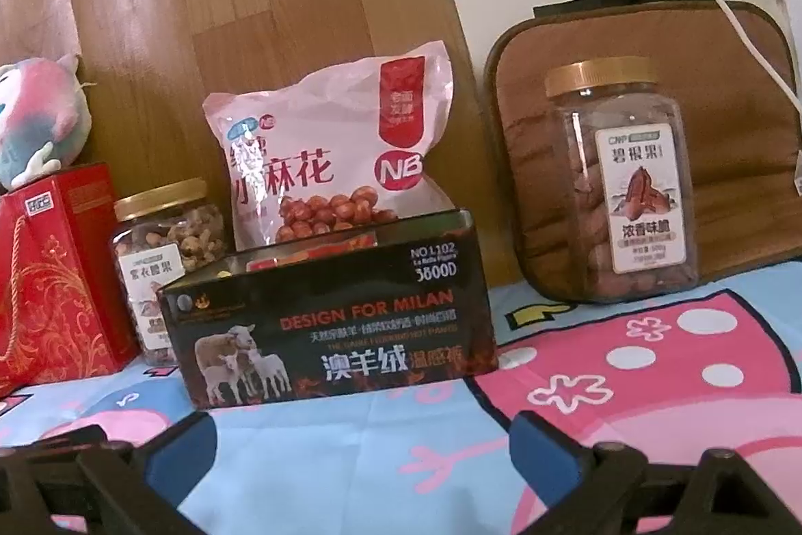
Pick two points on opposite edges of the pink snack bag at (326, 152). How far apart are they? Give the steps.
True size ≈ 19.6 cm
Edge pixels: (230, 175), (446, 124)
Size in pixels = √((446 − 230)² + (175 − 124)²) = 222 px
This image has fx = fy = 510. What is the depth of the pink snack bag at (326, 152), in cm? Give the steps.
Distance = focal length × true size ÷ size in pixels = 510 × 19.6 ÷ 222 = 45.0 cm
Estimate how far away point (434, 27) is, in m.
0.428
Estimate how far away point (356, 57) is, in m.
0.445
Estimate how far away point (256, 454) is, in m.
0.248
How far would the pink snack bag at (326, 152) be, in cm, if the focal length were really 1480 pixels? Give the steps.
Distance = focal length × true size ÷ size in pixels = 1480 × 19.6 ÷ 222 = 130.7 cm
